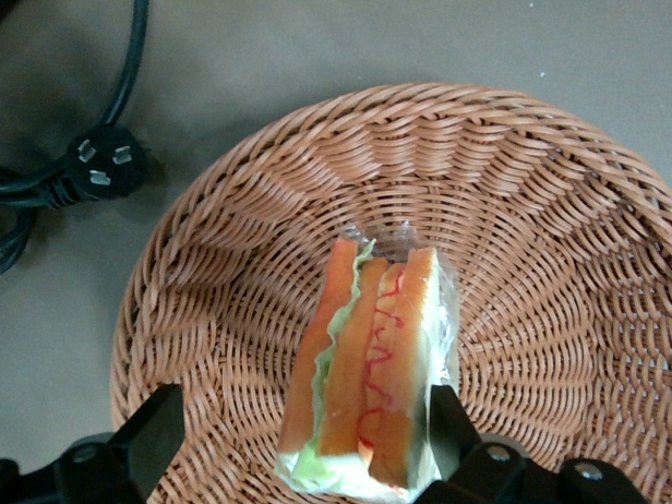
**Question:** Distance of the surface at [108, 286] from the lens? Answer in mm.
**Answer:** It's about 248mm away.

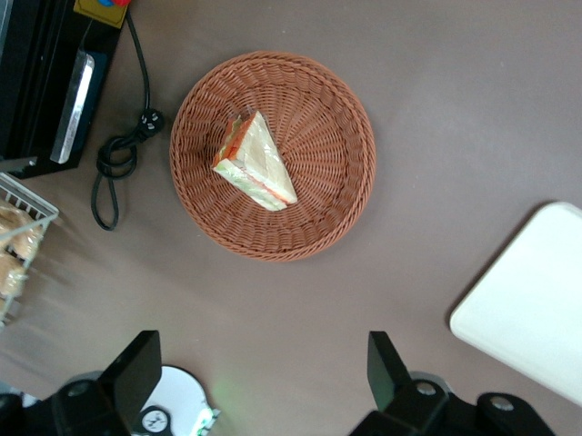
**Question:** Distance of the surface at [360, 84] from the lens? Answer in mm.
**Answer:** It's about 501mm away.

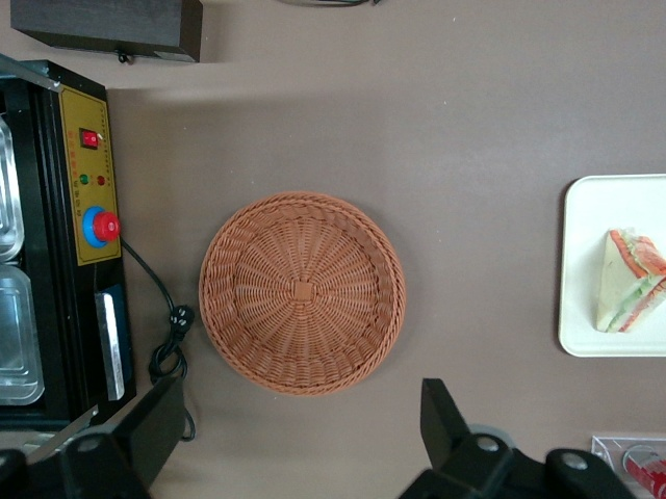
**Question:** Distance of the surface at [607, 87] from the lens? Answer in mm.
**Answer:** It's about 556mm away.

